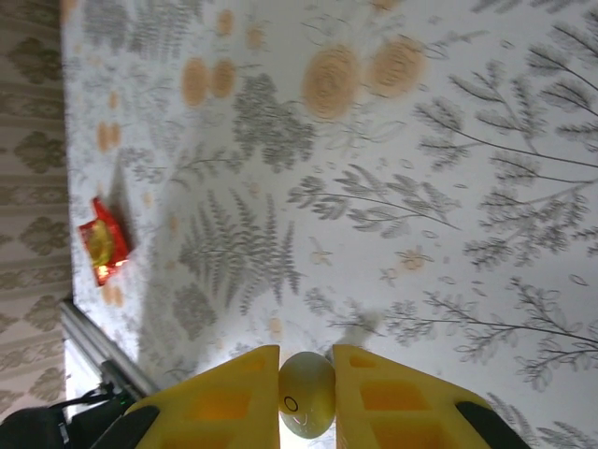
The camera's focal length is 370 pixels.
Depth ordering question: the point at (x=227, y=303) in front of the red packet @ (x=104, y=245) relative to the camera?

Yes

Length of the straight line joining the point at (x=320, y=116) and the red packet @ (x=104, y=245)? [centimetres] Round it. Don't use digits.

Thirty-five centimetres

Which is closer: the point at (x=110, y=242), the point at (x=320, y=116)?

The point at (x=320, y=116)

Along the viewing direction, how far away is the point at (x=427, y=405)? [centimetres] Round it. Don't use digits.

Six centimetres

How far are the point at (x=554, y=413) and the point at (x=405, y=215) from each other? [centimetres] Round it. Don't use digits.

Ten centimetres

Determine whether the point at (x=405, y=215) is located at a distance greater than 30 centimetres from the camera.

No

